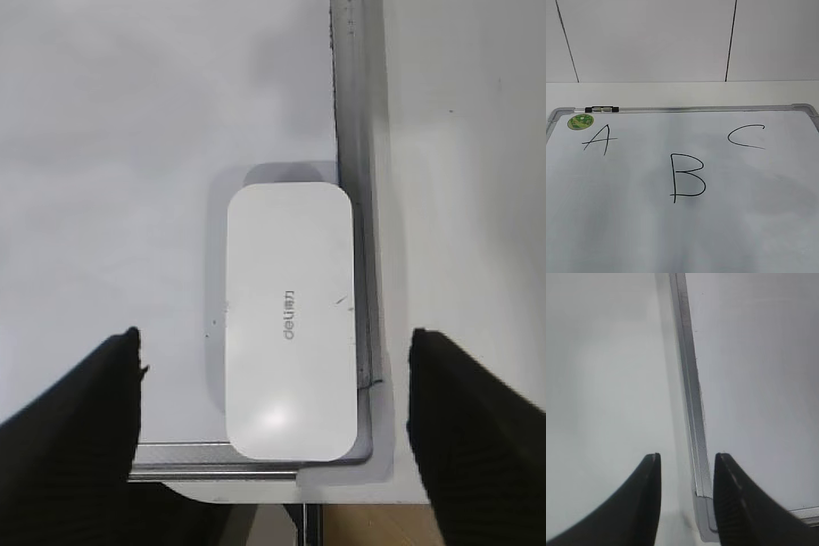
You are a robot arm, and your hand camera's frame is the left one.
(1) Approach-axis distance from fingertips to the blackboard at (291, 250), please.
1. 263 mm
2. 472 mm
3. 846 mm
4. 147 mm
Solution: 4.
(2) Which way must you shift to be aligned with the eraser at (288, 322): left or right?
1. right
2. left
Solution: 1.
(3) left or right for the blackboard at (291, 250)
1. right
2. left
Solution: 1.
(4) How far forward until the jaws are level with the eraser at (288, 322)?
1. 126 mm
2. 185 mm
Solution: 1.
